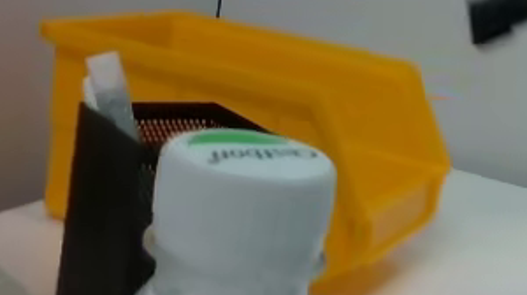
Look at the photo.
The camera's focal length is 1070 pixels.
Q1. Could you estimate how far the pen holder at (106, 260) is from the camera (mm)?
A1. 456 mm.

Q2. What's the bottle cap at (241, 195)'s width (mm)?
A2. 30 mm.

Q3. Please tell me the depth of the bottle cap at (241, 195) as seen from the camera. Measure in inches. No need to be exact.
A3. 7 in.

